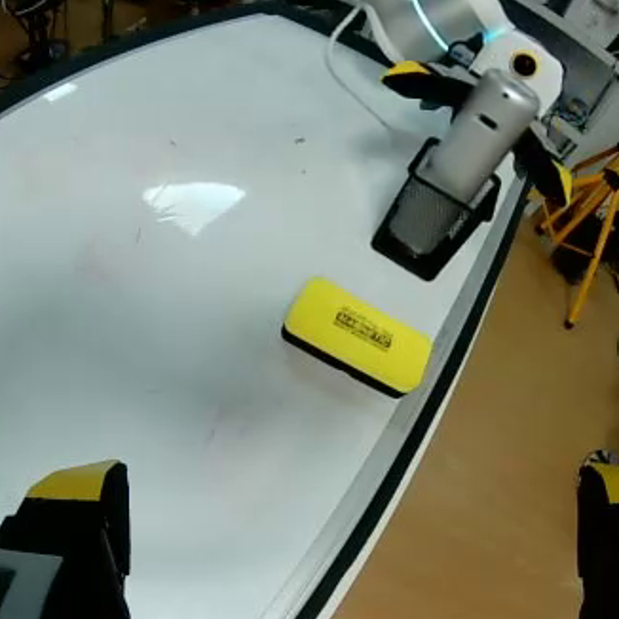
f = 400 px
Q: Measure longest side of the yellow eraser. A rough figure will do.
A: 11 centimeters
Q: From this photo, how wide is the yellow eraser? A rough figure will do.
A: 5 centimeters
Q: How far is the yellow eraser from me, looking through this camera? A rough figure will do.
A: 29 centimeters
